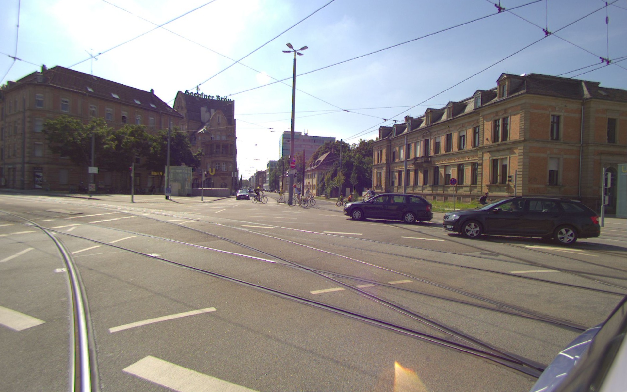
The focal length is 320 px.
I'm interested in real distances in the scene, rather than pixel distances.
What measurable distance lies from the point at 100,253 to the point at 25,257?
122 centimetres

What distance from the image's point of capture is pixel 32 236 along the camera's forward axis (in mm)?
8669

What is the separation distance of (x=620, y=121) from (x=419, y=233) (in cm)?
3516

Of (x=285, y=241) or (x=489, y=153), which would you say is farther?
(x=489, y=153)

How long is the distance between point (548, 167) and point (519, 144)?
343 centimetres

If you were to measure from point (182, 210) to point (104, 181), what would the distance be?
1827 inches

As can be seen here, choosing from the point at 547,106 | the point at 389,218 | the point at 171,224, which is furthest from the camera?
the point at 547,106

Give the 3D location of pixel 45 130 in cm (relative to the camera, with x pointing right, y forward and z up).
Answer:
(-3686, 4528, 829)

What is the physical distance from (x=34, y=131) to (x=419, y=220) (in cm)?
5751

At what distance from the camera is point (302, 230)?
37.8ft

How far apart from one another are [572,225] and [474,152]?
31.1 metres

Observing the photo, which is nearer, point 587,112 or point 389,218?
point 389,218

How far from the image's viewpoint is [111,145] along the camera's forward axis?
47.8m

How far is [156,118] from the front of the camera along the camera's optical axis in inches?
2510

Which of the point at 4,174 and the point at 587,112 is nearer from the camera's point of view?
the point at 587,112

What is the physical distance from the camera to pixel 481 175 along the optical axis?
119 feet

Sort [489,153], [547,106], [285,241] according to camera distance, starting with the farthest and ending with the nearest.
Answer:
1. [489,153]
2. [547,106]
3. [285,241]

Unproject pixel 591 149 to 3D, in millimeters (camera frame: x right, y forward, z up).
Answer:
(27502, 31548, 4053)

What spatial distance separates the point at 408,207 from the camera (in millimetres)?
15638

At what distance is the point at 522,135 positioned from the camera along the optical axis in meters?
31.1

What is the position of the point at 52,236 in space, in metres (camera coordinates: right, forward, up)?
(-7.16, 9.03, -1.20)

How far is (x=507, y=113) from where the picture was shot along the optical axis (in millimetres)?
32986

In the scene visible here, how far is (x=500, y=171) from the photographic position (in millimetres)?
34309
